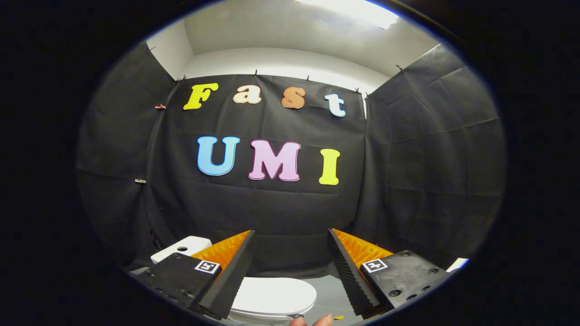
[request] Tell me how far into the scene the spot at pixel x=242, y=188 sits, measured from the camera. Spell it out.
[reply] Nine hundred fifty-five millimetres
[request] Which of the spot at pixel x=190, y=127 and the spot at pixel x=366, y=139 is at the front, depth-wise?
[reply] The spot at pixel x=190, y=127
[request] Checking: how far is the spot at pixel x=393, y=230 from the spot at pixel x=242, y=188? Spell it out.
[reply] One thousand one hundred twelve millimetres
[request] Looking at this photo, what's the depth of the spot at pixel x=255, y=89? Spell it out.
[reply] One thousand seventy-one millimetres
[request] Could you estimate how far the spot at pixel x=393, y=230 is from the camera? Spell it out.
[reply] Seven hundred sixty-six millimetres
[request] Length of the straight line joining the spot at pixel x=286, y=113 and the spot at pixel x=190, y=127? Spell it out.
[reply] Seven hundred eighty-seven millimetres
